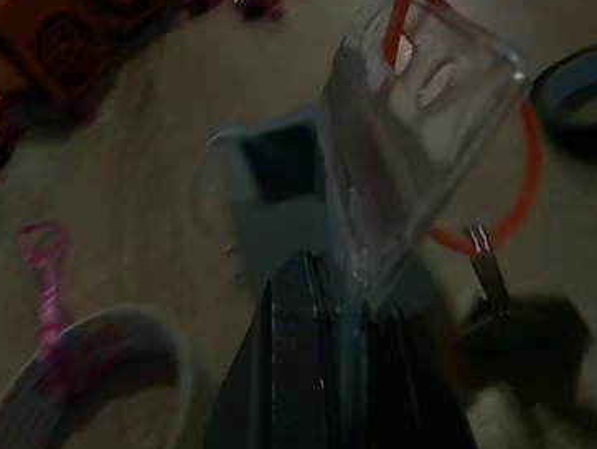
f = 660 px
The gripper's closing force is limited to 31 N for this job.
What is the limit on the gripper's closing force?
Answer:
31 N
From this vantage point, how far off is the point at x=515, y=327? [centimetres]
Answer:
Maybe 18.3cm.
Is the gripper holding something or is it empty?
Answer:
Holding something clear
What distance separates pixel x=498, y=439 from the camera? [centimetres]
Answer:
Its depth is about 16.9cm.
Find the distance between pixel x=61, y=70 and the camera. [centimetres]
Answer:
Depth: 42.8cm.
Guess how far pixel x=40, y=264 is from the lens. [centimetres]
Answer:
It's about 32.5cm away.
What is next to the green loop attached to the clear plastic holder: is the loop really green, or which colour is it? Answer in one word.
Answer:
Orange
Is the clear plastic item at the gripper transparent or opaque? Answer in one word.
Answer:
Transparent
